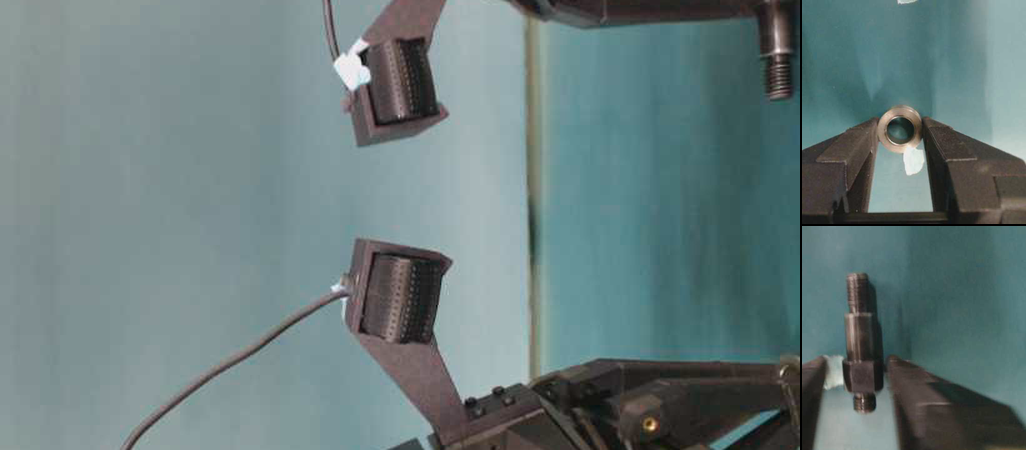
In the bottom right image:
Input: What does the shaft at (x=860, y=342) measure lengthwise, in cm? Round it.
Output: Judging from the image, the shaft at (x=860, y=342) is about 7 cm long.
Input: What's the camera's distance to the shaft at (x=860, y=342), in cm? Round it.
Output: The distance between the camera and the shaft at (x=860, y=342) comes out to 15 cm.
